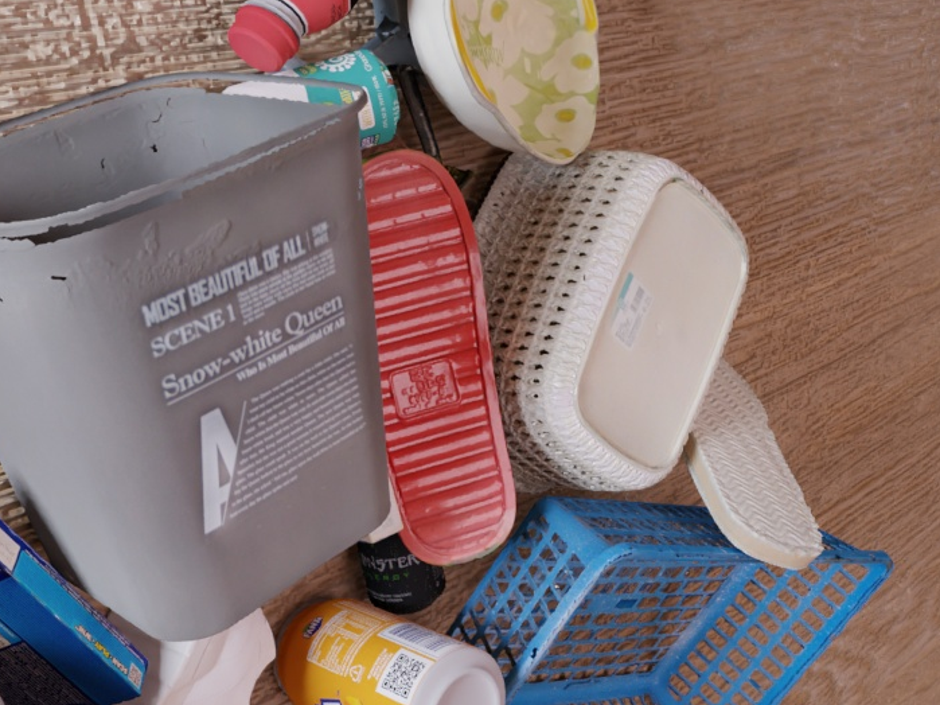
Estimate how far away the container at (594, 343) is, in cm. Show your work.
Edge pixels: (614, 151), (614, 493)
Real size across the line of sight ≈ 23.4 cm
Apparent size = 493 - 151 = 342 px
Focal length ≈ 1230 px
Depth = focal length * real size / apparent size = 1230 * 23.4 / 342 = 84.2 cm
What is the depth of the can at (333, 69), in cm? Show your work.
Edge pixels: (237, 84), (386, 143)
Real size across the line of sight ≈ 9.2 cm
Apparent size = sqrt((386 - 237)^2 + (143 - 84)^2) = 160 px
Depth = focal length * real size / apparent size = 1230 * 9.2 / 160 = 70.7 cm
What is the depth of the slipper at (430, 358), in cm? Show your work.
Edge pixels: (401, 150), (464, 563)
Real size across the line of sight ≈ 25.2 cm
Apparent size = sqrt((464 - 401)^2 + (563 - 150)^2) = 418 px
Depth = focal length * real size / apparent size = 1230 * 25.2 / 418 = 74.2 cm
